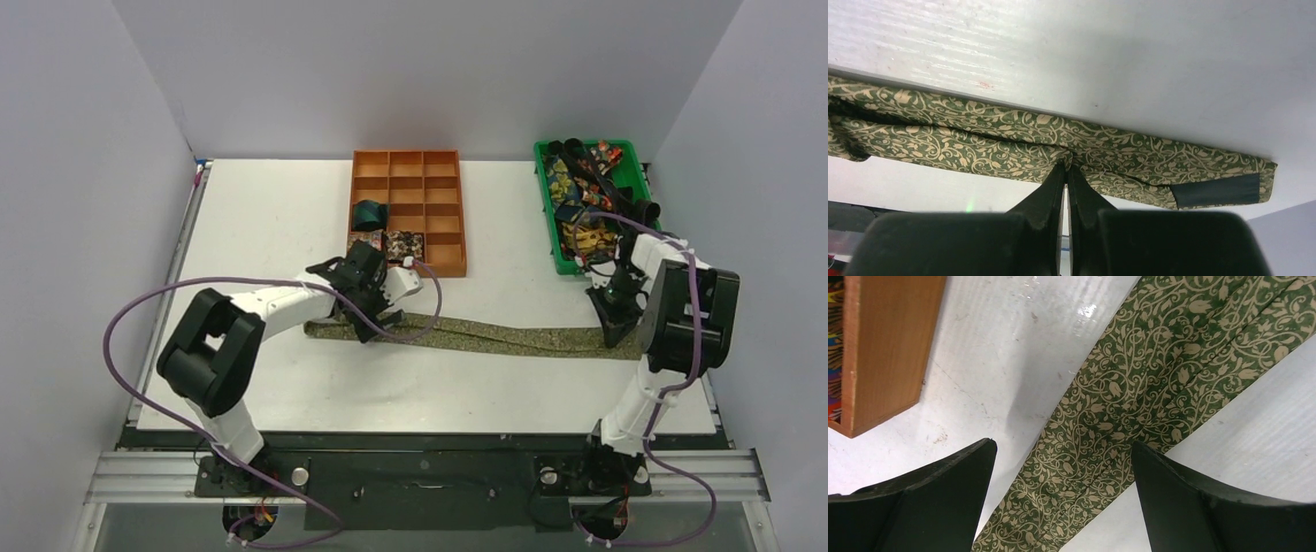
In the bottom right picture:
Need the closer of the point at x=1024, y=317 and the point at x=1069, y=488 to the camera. point at x=1024, y=317
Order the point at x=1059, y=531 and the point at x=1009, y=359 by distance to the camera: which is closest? point at x=1009, y=359
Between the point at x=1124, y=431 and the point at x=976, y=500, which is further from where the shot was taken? point at x=1124, y=431
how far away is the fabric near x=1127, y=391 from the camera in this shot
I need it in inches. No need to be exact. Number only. 5
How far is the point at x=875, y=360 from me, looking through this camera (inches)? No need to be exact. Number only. 5
